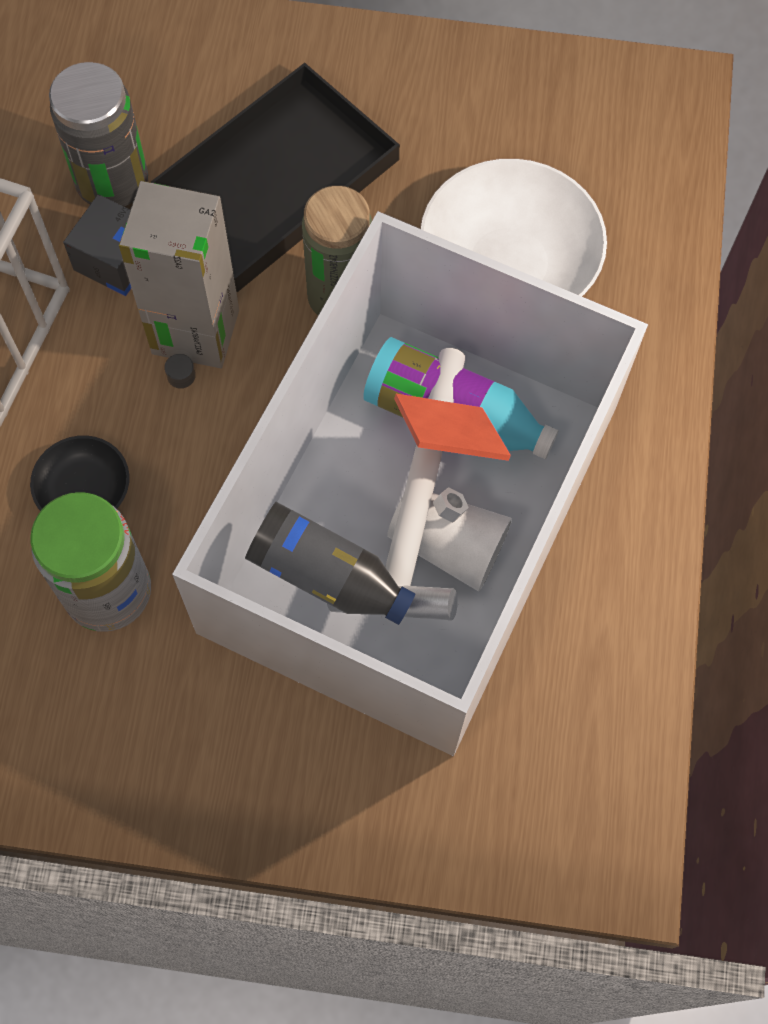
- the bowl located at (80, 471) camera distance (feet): 4.4
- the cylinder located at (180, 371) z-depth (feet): 4.5
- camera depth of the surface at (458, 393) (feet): 4.3
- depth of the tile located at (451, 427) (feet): 4.1
